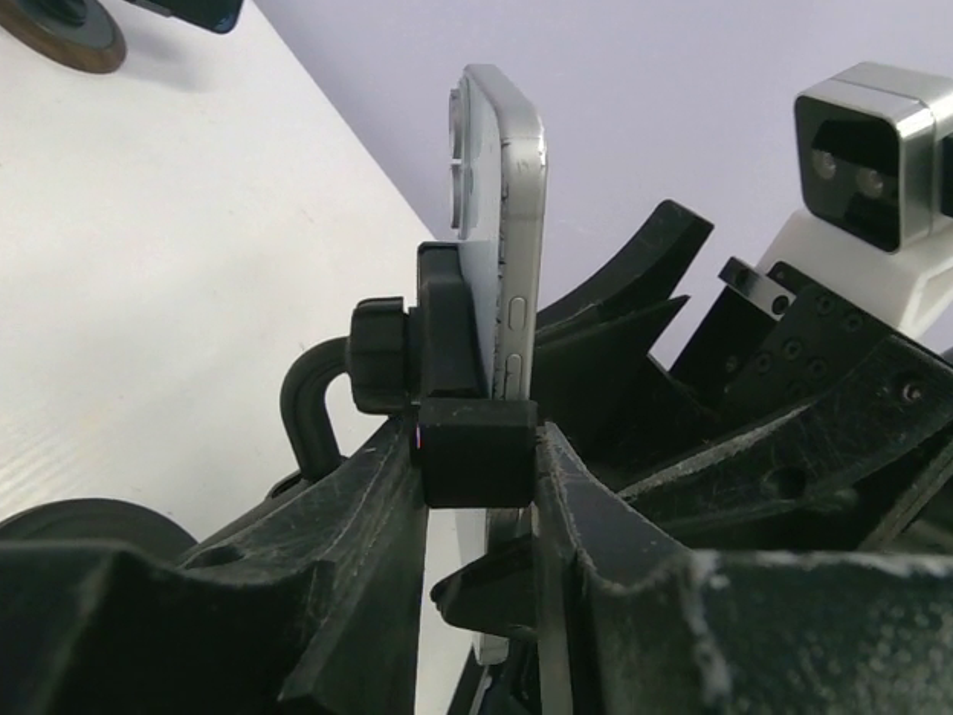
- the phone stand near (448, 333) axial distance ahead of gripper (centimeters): 1.9
